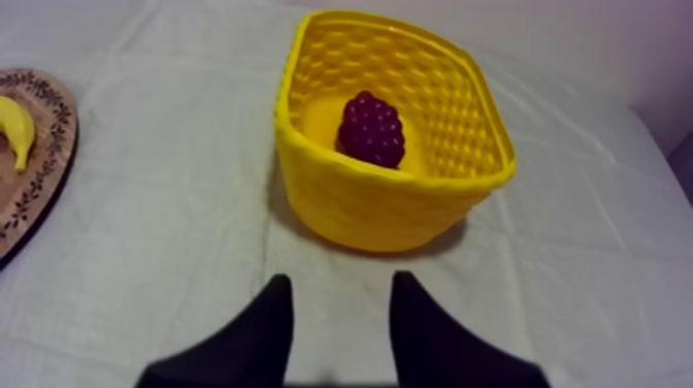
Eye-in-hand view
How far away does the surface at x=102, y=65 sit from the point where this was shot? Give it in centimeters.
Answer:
It's about 38.8 cm away.
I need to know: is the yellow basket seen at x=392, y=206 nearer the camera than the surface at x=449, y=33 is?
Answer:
Yes.
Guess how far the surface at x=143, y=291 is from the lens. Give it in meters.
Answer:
Close to 0.251 m.
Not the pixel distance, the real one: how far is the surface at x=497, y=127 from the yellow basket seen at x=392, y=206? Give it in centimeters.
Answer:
Estimated: 11.7 cm.
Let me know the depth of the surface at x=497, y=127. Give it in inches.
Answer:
Roughly 11.8 in.
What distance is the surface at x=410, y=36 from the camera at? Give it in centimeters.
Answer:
The depth is 37.1 cm.
